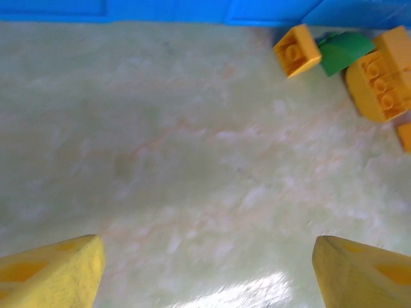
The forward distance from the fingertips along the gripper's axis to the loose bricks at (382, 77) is 17.6 cm.
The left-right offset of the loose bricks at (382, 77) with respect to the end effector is 16.3 cm right.
